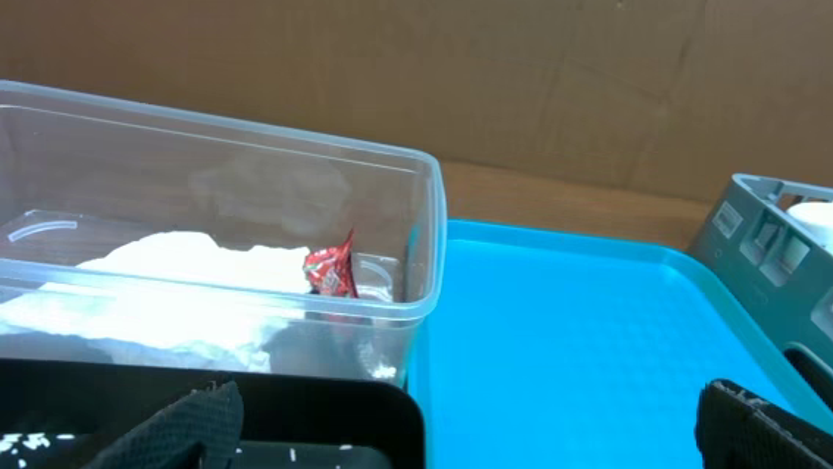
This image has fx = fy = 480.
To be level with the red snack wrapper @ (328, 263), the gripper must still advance 24.6 cm.
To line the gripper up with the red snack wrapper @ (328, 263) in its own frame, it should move 11.0 cm to the left and 11.3 cm down.
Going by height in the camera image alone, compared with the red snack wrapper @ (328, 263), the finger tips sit lower.
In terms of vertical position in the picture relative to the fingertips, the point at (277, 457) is further down.
